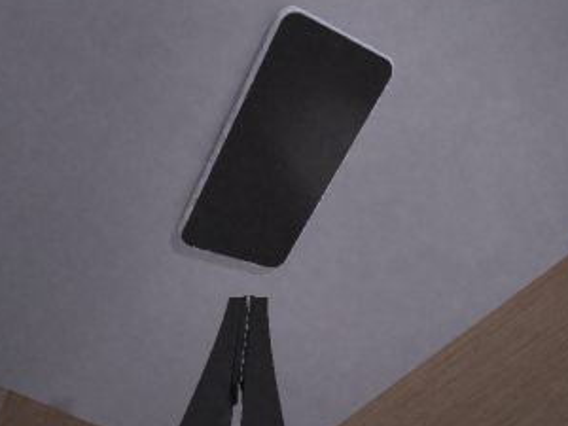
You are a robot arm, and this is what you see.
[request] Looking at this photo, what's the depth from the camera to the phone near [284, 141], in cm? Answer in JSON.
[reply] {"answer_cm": 23.1}
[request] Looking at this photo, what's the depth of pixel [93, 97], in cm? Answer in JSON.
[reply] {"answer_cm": 20.6}
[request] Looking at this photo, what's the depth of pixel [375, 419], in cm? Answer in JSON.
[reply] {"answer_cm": 185.9}
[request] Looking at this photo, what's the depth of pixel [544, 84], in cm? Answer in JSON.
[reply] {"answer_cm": 25.3}
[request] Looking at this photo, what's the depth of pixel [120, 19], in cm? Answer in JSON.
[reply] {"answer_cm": 18.8}
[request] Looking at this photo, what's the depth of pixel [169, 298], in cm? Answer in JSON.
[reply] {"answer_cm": 28.6}
